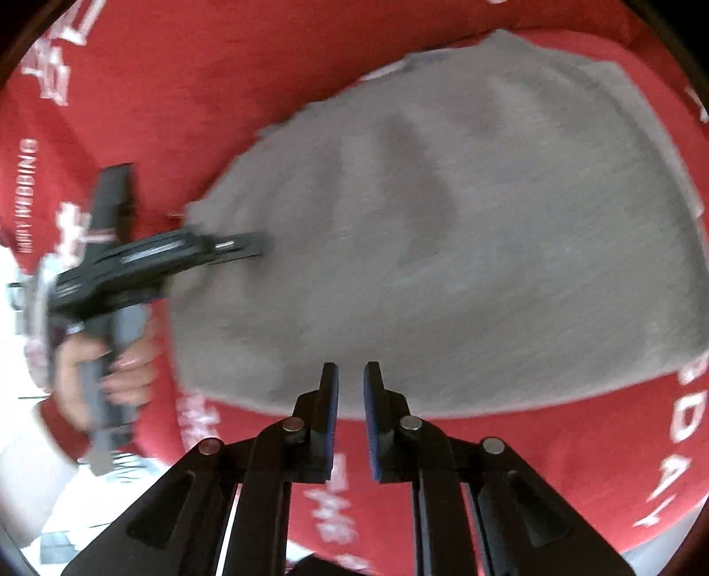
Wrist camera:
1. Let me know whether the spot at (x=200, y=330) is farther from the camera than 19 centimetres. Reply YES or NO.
YES.
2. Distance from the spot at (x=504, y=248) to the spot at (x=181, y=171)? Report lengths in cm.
38.8
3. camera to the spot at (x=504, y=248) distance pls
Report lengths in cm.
13.7
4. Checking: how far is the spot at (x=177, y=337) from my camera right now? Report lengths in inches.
10.8
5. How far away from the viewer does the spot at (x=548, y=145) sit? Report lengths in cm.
11.8
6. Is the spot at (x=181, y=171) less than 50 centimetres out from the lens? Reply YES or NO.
YES.
